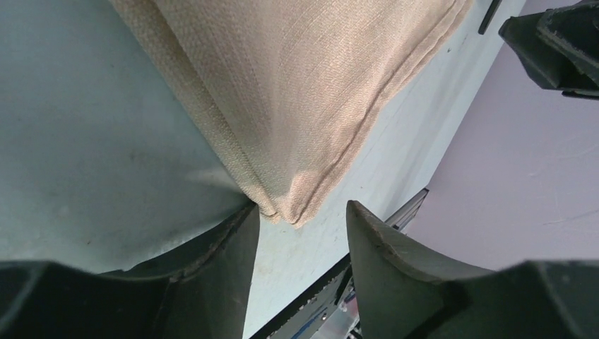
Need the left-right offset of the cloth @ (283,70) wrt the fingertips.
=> Left: 5 mm
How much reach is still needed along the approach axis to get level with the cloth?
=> Roughly 23 mm
